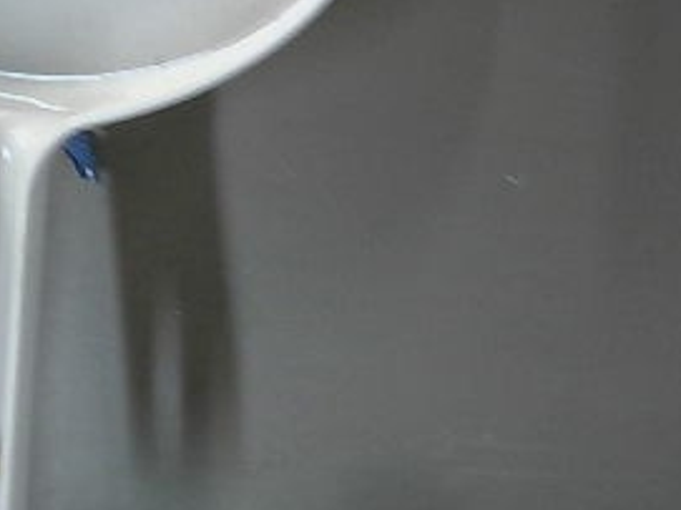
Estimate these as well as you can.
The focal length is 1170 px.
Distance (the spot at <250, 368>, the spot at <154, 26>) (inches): 4
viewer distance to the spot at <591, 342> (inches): 13
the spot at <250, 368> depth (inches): 13
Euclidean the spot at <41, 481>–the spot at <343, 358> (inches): 4
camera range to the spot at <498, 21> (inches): 13
